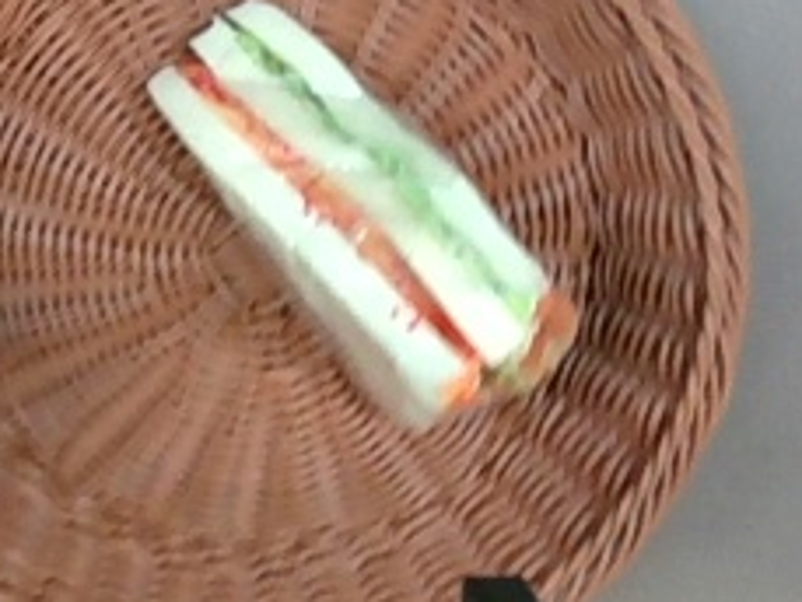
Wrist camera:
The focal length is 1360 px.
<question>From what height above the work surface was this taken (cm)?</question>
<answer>It's 45.7 cm up.</answer>
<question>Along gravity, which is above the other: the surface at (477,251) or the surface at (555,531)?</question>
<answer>The surface at (477,251) is higher.</answer>
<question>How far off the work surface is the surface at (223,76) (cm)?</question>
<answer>Its height is 4.4 cm.</answer>
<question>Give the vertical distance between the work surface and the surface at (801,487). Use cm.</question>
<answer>Its height is 0.0 cm.</answer>
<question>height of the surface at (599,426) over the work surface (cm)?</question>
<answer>Its height is 3.2 cm.</answer>
